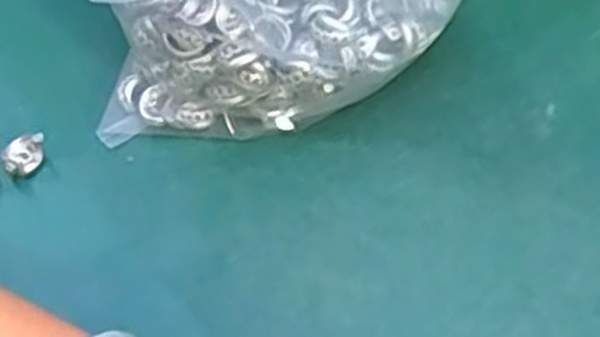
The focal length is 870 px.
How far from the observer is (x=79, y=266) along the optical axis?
336 millimetres

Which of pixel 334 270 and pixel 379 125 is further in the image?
pixel 379 125

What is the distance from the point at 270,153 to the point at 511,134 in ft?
0.334

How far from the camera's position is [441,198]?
351mm

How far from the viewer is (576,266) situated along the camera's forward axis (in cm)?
33.0

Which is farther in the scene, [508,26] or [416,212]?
[508,26]

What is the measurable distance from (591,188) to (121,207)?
0.189 meters

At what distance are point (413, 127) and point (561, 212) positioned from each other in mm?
70

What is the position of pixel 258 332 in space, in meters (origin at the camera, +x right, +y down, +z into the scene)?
(-0.015, 0.059, 0.318)

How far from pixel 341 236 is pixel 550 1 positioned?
6.63 inches

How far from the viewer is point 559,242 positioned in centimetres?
33.7

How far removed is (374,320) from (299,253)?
39 millimetres

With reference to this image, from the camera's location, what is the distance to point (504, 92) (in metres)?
0.382

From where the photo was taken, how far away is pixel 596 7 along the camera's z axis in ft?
1.359

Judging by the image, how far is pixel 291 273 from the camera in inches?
12.98

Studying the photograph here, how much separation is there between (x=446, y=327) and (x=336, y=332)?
1.56 inches

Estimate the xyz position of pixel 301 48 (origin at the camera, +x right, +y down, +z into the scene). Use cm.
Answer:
(0.1, -4.5, 32.6)

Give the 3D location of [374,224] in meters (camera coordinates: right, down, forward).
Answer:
(0.029, 0.022, 0.343)

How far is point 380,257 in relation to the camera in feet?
1.096

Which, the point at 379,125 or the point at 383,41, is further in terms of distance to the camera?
the point at 379,125

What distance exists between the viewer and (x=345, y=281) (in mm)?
328
